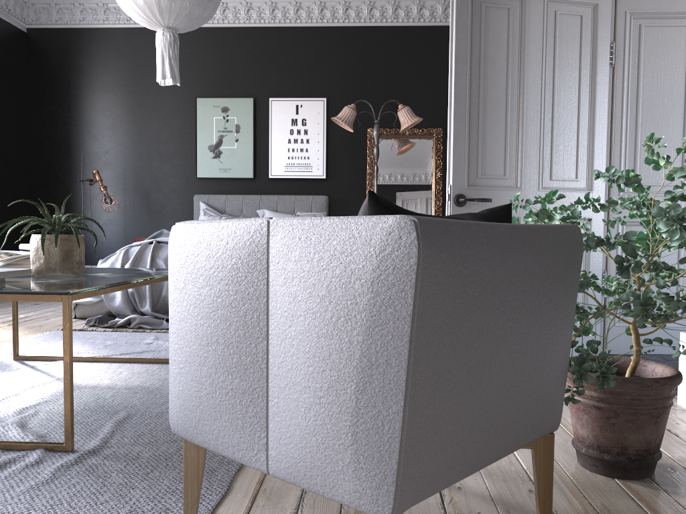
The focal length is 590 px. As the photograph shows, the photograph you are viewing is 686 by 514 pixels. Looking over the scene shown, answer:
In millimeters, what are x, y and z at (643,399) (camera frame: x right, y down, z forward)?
(925, 402, 1828)

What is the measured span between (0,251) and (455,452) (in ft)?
9.14

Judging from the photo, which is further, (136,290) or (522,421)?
(136,290)

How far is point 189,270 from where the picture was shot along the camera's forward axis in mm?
1400

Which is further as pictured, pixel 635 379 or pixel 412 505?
pixel 635 379

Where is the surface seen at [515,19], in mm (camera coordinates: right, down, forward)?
(1048, -1515, 3608)

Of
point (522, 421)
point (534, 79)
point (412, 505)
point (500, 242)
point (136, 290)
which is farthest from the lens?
point (136, 290)

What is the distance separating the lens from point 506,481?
1.87 m

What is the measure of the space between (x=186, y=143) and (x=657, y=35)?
588cm

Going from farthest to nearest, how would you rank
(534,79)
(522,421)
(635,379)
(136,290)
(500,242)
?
1. (136,290)
2. (534,79)
3. (635,379)
4. (522,421)
5. (500,242)

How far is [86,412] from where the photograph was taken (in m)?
2.52

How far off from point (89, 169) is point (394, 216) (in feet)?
26.1

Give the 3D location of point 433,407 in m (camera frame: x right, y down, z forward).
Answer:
(0.16, 0.25, 1.08)

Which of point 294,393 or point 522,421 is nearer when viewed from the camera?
point 294,393

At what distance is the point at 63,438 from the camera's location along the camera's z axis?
86.7 inches

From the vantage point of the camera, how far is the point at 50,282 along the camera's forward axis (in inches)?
95.4

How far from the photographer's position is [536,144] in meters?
3.66

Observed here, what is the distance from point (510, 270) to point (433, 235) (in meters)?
0.26

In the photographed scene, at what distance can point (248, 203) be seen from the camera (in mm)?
7821

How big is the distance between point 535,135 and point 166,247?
3.43m

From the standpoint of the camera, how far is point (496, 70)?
11.8 feet

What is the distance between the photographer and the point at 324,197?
7785 millimetres

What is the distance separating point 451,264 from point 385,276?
4.9 inches
